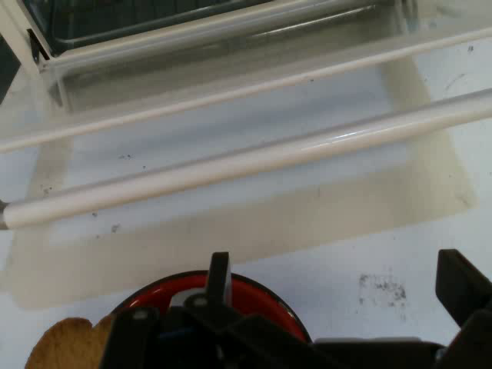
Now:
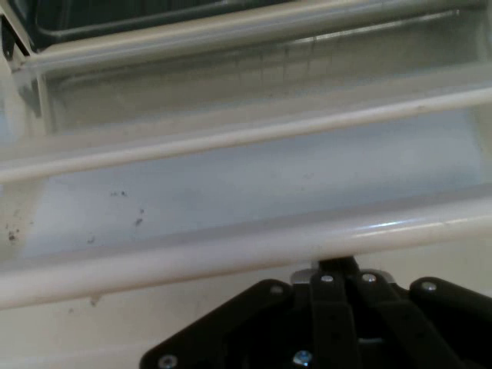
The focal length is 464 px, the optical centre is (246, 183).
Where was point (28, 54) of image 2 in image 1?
[48, 58]
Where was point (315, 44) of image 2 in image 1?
[269, 35]
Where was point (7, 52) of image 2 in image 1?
[35, 57]
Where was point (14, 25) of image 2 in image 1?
[38, 37]
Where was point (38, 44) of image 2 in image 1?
[56, 51]
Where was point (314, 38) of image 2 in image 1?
[268, 32]
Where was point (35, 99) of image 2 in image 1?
[56, 91]
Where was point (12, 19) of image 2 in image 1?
[37, 32]
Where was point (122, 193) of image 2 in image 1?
[128, 156]
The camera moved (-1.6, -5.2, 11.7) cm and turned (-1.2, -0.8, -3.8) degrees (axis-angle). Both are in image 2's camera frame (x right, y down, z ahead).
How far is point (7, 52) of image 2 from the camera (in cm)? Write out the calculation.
Same point in image 1: (35, 57)
Lens distortion: small
Corrected for the turn = (35, 57) rotated by (1.2, 0.8, 3.8) degrees = (51, 34)
Parallax in x = 51 - 7 = 44 px
Pixels from centre = 51 - 246 = -195 px
Depth = (focal length * move right - pixels from centre * move ahead) / parallax = (464 * (-1.6) - (-195) * 11.7) / 44 = (-742.4 - (-2281.5)) / 44 = 1539.1 / 44 = 35.0 cm
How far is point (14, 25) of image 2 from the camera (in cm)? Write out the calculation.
Same point in image 1: (38, 37)
Lens distortion: small
Corrected for the turn = (38, 37) rotated by (1.2, 0.8, 3.8) degrees = (55, 14)
Parallax in x = 55 - 14 = 41 px
Pixels from centre = 55 - 246 = -191 px
Depth = (focal length * move right - pixels from centre * move ahead) / parallax = (464 * (-1.6) - (-191) * 11.7) / 41 = (-742.4 - (-2234.7)) / 41 = 1492.3 / 41 = 36.4 cm
